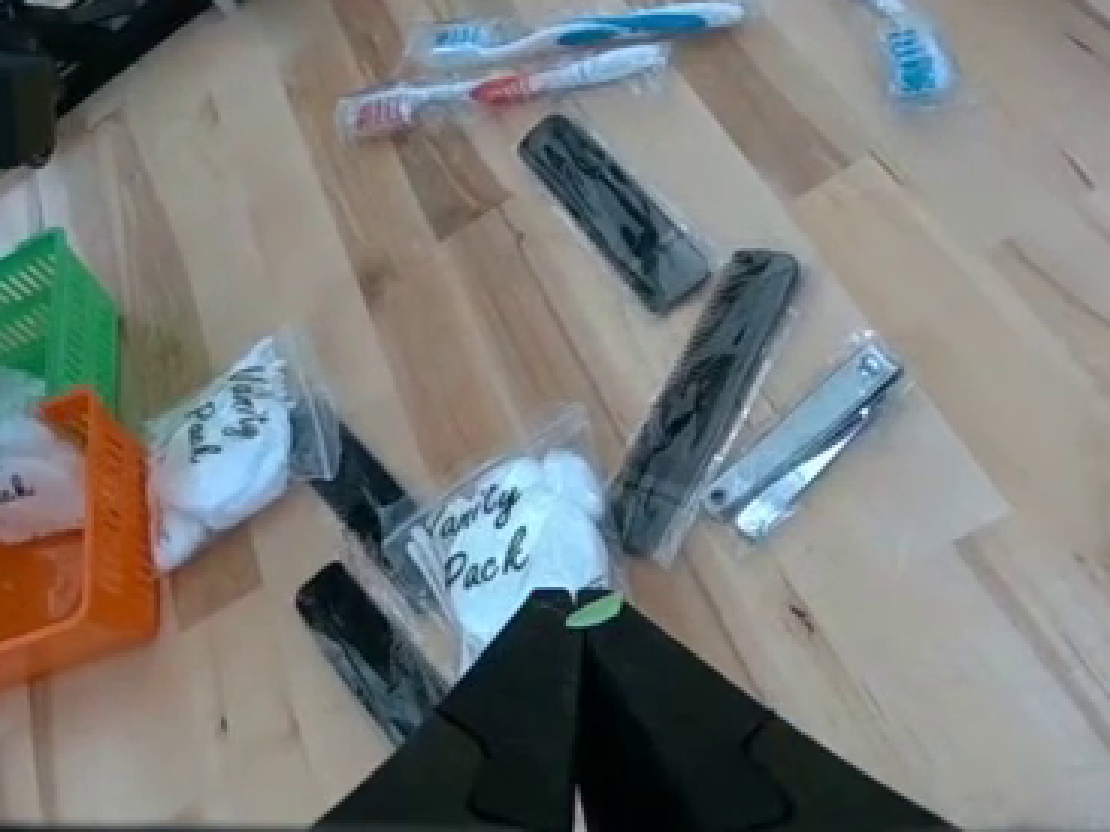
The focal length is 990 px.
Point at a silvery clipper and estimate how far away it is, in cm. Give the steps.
Position in the image: (812, 437)
Opposite edges: (729, 520), (893, 355)
Apparent span = √((893 - 729)² + (520 - 355)²) = 233 px
Physical span ≈ 8.1 cm
Depth = focal length × physical span / apparent span = 990 × 8.1 / 233 = 34.4 cm
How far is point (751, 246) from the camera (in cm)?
38.6
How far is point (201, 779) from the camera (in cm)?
39.8
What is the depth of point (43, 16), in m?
0.61
